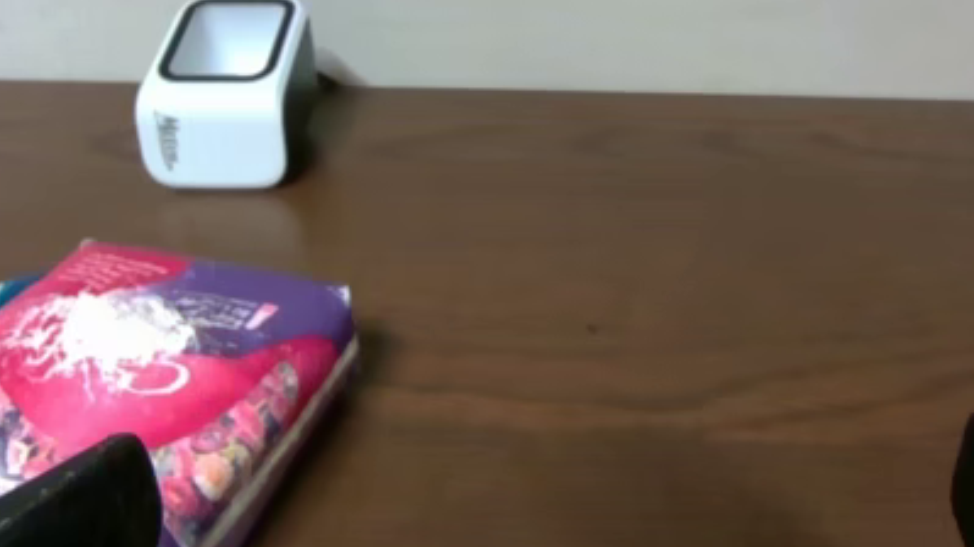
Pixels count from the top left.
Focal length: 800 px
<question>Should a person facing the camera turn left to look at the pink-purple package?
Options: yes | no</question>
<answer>no</answer>
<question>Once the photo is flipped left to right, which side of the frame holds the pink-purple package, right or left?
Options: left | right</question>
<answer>right</answer>
